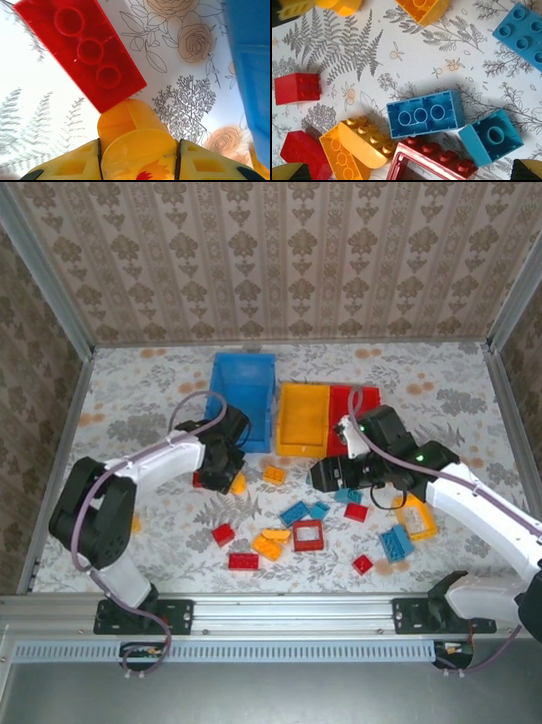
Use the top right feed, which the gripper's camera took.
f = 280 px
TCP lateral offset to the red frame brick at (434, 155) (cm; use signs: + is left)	-2
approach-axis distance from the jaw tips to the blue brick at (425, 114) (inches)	5
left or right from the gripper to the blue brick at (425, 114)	right
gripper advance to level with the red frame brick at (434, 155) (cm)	11
